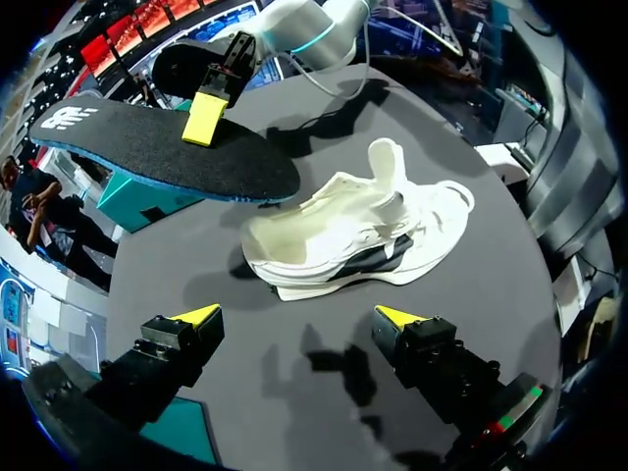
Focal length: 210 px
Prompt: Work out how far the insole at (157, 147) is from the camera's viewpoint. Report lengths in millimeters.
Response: 95 mm

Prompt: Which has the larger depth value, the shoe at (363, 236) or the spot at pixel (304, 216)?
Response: the spot at pixel (304, 216)

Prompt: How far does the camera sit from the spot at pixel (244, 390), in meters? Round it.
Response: 0.21 m

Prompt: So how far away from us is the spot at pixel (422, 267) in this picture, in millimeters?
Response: 220 mm

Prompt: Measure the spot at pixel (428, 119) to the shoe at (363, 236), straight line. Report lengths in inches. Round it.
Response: 17 in

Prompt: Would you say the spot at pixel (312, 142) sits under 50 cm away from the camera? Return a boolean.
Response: true

